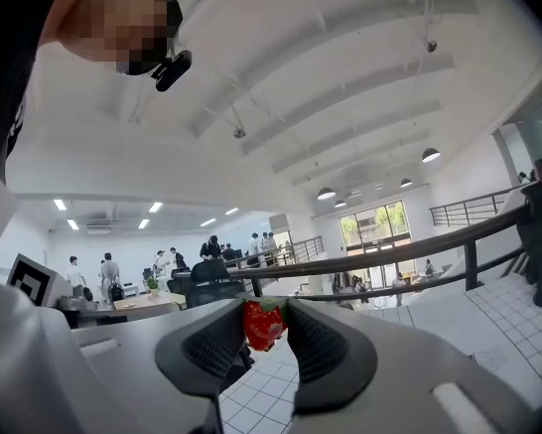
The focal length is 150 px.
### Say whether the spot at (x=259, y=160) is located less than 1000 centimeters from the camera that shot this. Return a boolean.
True

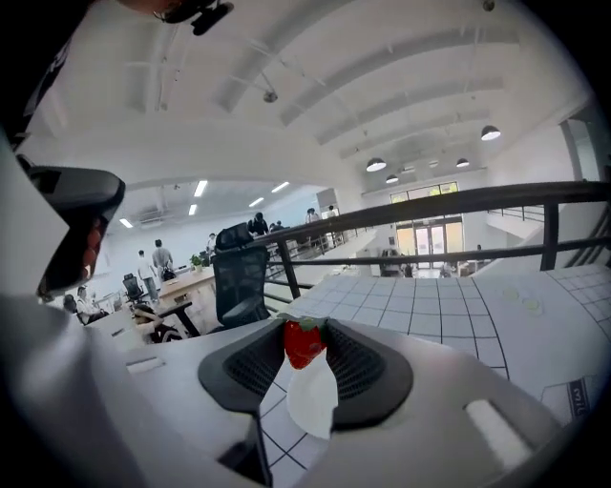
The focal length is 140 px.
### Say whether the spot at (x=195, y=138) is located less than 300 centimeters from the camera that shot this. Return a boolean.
True

